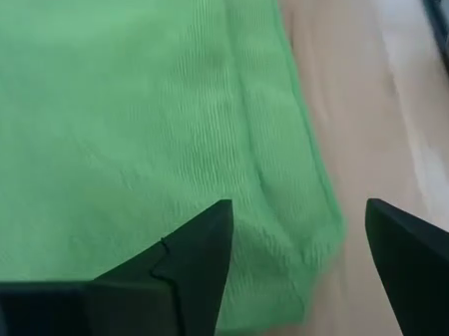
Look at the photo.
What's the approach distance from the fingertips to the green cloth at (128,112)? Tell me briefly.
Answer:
Roughly 51 mm ahead of the tips.
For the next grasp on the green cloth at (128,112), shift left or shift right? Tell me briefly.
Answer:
left
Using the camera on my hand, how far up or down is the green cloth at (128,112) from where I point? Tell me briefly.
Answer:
Looks like 25 mm up.
